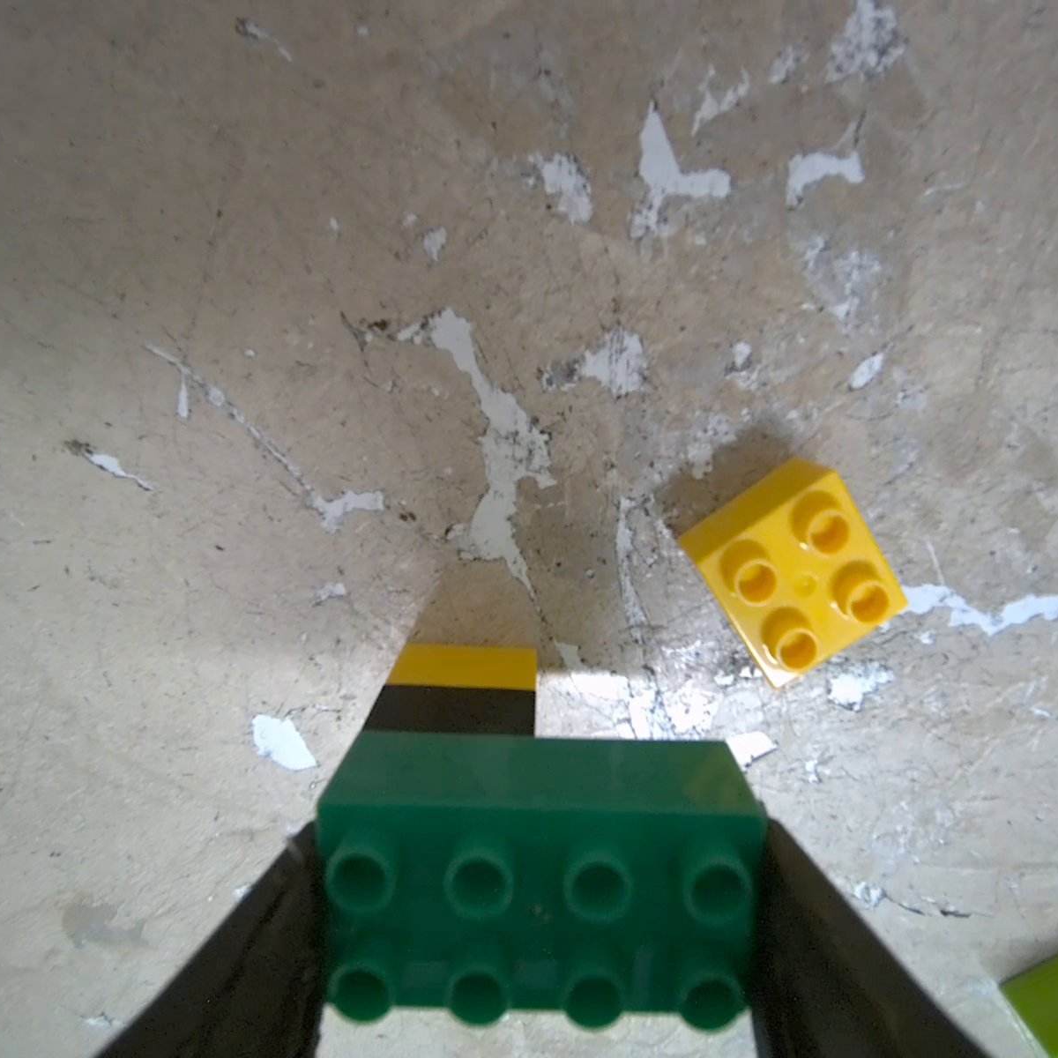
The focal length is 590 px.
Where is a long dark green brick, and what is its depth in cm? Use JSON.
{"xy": [538, 880], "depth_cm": 8.1}
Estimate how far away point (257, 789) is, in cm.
15.0
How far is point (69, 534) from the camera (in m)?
0.136
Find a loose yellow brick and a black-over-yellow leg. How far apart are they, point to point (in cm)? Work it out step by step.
Loose yellow brick: pixel (793, 571), depth ≈ 11.8 cm
Black-over-yellow leg: pixel (465, 686), depth ≈ 12.2 cm
Difference across the image ≈ 7.0 cm
Depth difference = 12.2 - 11.8 = 0.4 cm
Total distance = sqrt(difference across the image^2 + depth difference^2) = sqrt(7.0^2 + 0.4^2) = 7.0 cm
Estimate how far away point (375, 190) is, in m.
0.121
